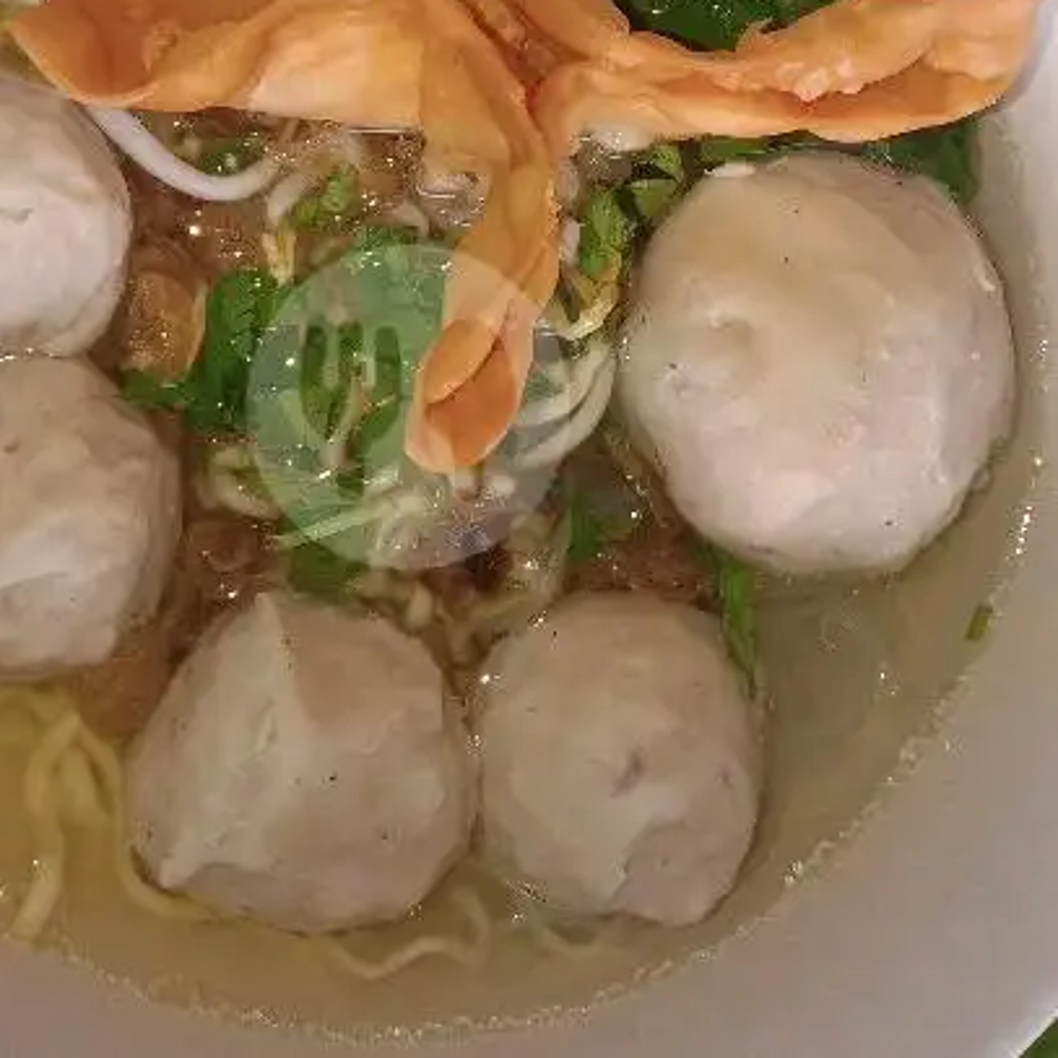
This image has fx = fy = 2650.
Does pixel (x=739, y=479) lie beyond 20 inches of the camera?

no

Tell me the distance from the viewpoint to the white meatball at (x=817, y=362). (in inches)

11.3 inches

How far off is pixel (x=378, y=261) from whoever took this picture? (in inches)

12.3 inches

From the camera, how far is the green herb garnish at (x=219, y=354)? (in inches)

12.3 inches

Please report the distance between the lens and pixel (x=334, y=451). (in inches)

12.3 inches

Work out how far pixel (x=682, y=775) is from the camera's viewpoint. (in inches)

11.4 inches

